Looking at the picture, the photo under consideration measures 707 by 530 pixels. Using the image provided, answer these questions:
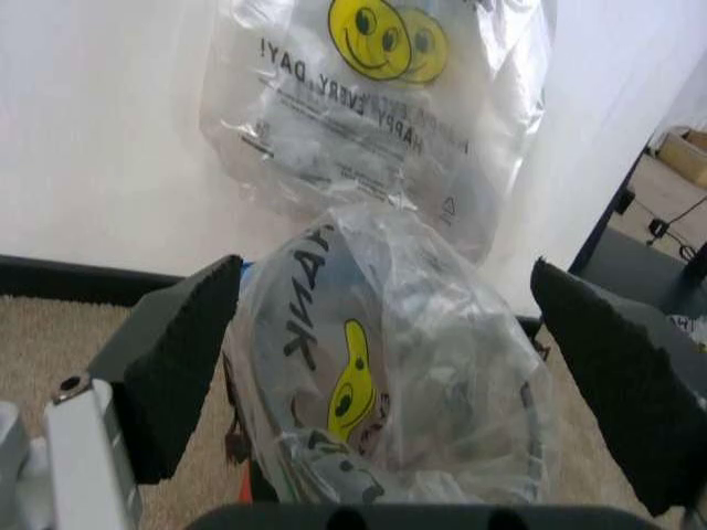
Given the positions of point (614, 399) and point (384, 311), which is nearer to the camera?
point (614, 399)

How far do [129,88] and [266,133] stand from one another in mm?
164

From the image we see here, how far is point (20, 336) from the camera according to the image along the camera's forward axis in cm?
45.8

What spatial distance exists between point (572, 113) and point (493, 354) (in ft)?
1.363

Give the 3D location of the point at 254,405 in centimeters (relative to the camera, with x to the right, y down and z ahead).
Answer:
(-6.2, 6.5, 22.5)

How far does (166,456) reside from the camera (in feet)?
0.266

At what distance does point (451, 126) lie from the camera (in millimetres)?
412

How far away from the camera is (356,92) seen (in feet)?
1.343

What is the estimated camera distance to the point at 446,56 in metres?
0.401

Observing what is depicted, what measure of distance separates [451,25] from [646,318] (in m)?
0.371

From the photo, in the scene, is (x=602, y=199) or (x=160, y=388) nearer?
(x=160, y=388)

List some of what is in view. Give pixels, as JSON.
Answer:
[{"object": "bag", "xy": [377, 342]}]

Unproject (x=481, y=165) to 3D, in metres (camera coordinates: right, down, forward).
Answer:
(0.142, -0.085, 0.399)

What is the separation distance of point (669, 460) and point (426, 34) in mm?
406

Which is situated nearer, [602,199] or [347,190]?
[347,190]

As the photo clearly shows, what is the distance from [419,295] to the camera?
1.113ft

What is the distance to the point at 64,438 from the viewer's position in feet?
0.199

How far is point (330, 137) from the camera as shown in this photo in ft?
1.364
